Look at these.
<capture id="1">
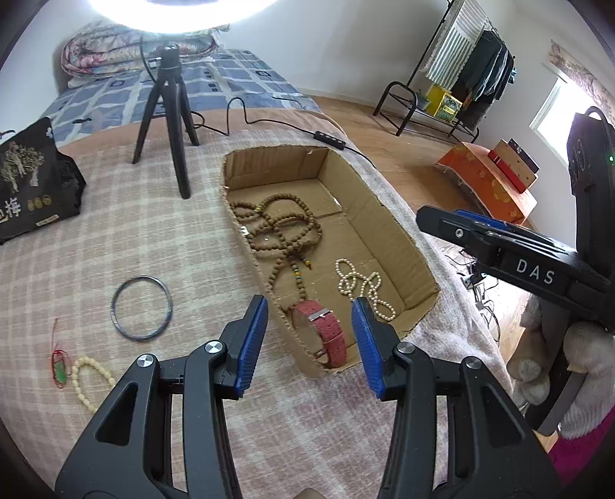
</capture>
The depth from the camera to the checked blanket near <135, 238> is 8.8 in.
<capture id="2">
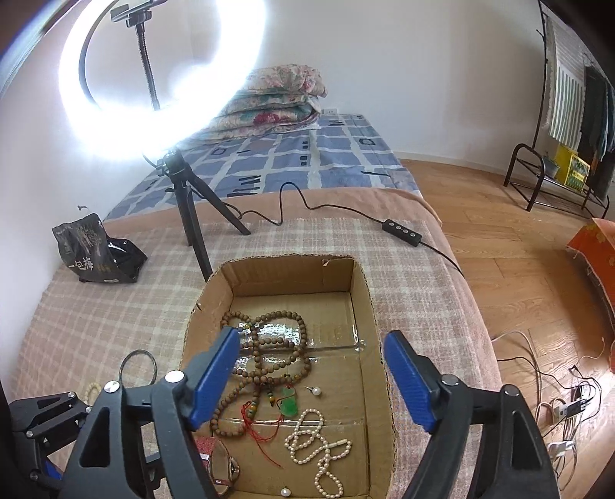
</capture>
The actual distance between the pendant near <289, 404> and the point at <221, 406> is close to 2.8 in.
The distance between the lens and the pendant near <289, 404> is 8.1 in.
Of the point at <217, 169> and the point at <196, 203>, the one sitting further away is the point at <217, 169>.
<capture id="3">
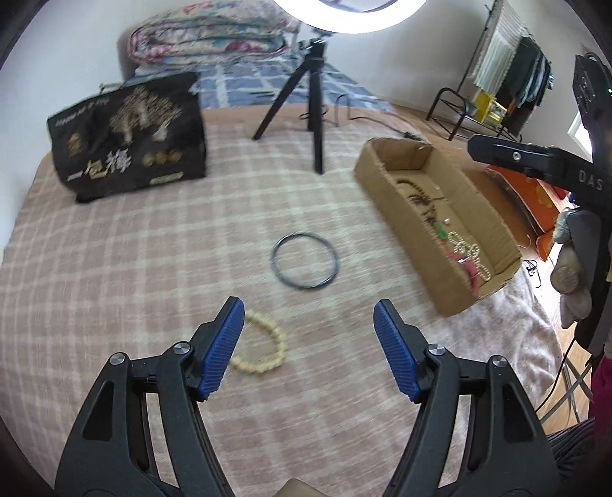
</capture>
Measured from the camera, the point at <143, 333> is 6.6 in away.
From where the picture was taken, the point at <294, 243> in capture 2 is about 14.8 in away.
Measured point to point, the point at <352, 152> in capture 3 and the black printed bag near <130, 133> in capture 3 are 14.1 in apart.
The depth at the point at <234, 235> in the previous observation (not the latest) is 16.0 in.
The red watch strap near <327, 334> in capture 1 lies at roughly 6.7 in from the camera.
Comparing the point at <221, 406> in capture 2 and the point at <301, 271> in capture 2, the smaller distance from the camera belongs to the point at <221, 406> in capture 2.
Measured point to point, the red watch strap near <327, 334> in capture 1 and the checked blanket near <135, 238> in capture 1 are 9.3 in apart.
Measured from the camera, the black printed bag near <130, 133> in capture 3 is 8.2 in away.
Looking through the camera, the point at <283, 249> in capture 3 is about 10.0 in away.
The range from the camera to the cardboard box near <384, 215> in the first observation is 11.3 in.
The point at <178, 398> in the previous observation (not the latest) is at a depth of 2.4 in.
